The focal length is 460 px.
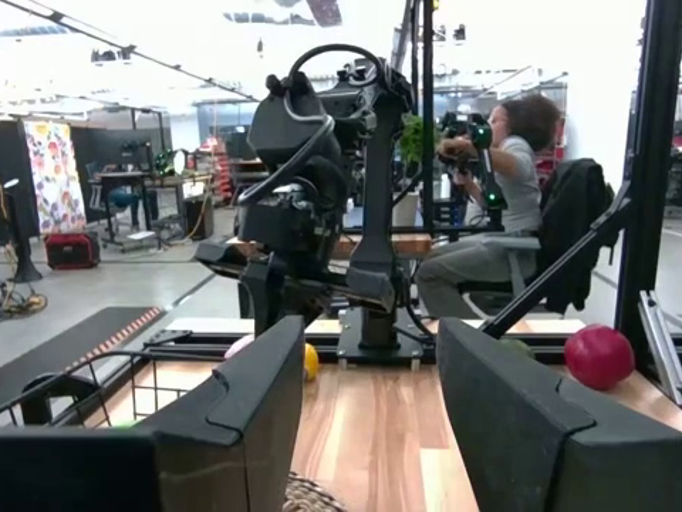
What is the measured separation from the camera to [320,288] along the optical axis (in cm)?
43.2

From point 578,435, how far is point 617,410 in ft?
0.04

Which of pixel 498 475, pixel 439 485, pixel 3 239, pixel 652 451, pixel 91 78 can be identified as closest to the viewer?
pixel 652 451

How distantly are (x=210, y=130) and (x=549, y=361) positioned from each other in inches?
204.95

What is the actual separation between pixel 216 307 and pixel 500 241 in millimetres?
2237

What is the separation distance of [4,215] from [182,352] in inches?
152.90

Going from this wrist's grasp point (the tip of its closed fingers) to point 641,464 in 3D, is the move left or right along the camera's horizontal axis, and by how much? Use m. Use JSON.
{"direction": "right", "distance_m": 0.021}

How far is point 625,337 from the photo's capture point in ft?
2.00

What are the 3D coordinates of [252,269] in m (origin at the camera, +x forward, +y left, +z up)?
(0.420, 0.081, -0.012)

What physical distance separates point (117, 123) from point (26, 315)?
2781mm

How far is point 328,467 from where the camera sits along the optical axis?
0.48m

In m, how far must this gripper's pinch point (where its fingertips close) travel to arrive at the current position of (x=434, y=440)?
0.46

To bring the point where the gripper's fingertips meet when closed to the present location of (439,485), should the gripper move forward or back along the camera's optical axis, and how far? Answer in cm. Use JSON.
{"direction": "forward", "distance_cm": 33.9}

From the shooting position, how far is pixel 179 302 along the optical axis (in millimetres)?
3387

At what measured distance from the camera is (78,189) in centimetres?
503.5

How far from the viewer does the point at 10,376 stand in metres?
2.39

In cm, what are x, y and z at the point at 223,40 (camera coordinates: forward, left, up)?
(493.7, 126.4, 232.1)

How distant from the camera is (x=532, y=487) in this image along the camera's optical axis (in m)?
0.07

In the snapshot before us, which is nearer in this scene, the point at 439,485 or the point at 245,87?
the point at 439,485

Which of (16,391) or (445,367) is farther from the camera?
(16,391)

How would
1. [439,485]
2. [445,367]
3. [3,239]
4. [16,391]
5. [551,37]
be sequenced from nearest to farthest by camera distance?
[445,367], [439,485], [16,391], [3,239], [551,37]

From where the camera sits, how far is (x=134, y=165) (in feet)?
16.46

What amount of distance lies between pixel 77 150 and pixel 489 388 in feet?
19.22

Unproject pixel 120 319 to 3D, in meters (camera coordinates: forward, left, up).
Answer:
(3.121, 1.514, -0.434)

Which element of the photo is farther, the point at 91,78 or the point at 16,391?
the point at 91,78

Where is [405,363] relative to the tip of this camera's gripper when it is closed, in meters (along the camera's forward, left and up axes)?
(0.577, -0.087, -0.140)

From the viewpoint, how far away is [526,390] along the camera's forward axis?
0.226 feet
